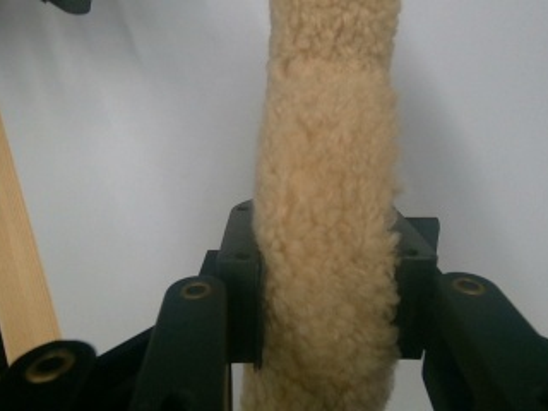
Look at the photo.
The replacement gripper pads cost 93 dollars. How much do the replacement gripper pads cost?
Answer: The replacement gripper pads cost 93 dollars.
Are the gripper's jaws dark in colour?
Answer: Yes, they are dark.
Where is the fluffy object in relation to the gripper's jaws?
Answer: Between the two jaws.
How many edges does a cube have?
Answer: Twelve edges.
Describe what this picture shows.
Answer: A dark robot gripper is around a long, fluffy, tan fleece-like object above a plain pale surface, with a strip of light wood at the left edge.
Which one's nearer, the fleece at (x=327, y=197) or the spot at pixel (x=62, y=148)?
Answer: The fleece at (x=327, y=197).
